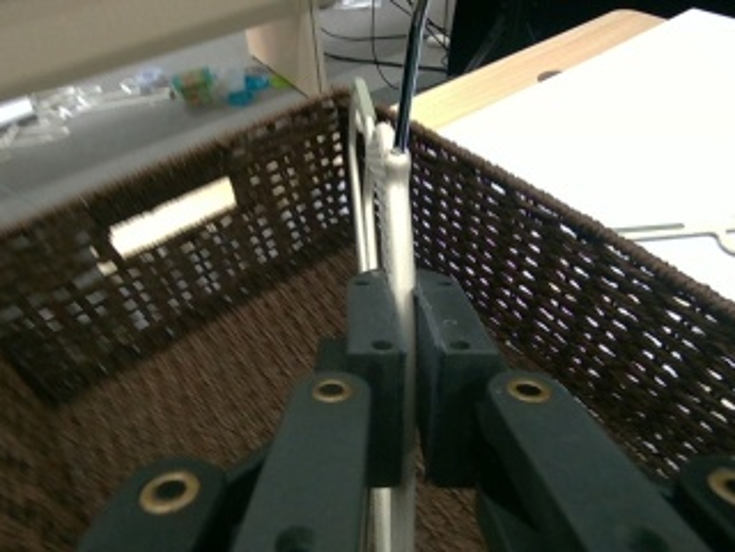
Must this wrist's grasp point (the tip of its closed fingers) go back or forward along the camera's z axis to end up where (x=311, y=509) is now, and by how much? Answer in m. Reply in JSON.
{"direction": "back", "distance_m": 0.062}

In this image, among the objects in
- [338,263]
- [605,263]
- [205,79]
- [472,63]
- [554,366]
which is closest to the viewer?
[605,263]

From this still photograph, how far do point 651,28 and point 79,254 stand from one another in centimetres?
75.5

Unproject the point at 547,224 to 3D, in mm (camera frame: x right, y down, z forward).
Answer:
(86, -25, 239)

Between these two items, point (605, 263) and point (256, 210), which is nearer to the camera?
point (605, 263)

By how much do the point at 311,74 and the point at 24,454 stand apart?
174.8 cm

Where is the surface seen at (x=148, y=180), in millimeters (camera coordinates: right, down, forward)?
(-124, -54, 280)

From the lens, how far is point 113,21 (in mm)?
1329

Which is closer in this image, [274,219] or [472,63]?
[274,219]

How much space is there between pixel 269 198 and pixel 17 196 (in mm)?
1624

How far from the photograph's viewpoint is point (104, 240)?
0.28m

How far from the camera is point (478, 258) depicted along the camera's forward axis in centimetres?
29.5

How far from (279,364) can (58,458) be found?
0.424 feet

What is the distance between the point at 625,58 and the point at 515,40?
100.7 cm

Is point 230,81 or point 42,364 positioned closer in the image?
point 42,364

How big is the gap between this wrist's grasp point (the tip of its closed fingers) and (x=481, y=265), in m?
0.19

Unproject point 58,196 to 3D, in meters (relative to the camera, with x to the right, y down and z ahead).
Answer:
(-0.976, -0.250, 1.548)

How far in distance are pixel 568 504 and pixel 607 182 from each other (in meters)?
0.44

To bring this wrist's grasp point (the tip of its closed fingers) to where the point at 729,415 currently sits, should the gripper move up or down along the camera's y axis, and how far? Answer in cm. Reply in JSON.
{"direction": "down", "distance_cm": 5.0}

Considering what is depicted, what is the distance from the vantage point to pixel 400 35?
214.5cm

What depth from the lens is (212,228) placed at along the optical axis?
1.059 ft

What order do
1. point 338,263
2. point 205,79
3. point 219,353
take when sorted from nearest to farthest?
point 219,353, point 338,263, point 205,79

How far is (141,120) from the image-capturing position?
1.83 m

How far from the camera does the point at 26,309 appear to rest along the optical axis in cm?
27.0

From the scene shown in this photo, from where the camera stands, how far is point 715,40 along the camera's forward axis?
0.61 m

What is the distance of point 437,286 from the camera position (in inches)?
4.17

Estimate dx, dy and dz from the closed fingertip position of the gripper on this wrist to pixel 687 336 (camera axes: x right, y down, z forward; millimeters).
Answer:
(125, 18, 93)
